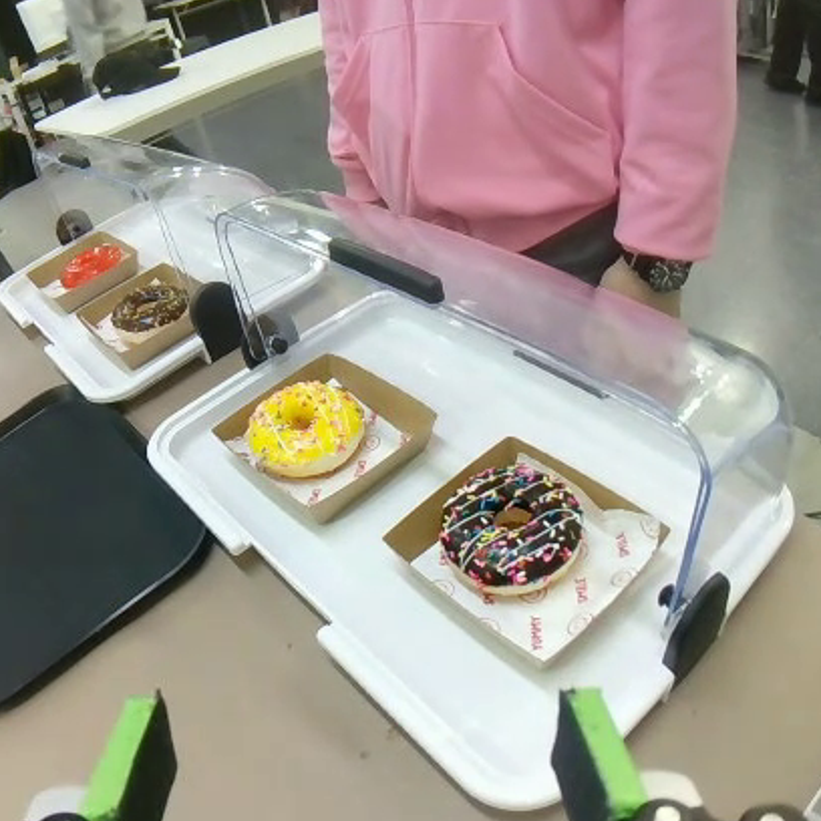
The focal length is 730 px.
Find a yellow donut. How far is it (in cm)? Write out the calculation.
Location: (308, 427)
Opposite edges: (253, 456), (356, 405)
Span in pixels = √((356 - 253)² + (456 - 405)²) = 115 px
Physical span ≈ 8.9 cm
Depth = focal length × physical span / span in pixels = 730 × 8.9 / 115 = 56.5 cm
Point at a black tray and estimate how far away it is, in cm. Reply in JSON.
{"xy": [33, 540], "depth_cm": 60.1}
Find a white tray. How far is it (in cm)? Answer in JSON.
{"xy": [479, 709], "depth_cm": 39.2}
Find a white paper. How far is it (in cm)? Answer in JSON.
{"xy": [542, 620], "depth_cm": 43.2}
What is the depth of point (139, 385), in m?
0.686
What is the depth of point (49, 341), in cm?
85.1
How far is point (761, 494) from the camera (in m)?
0.359
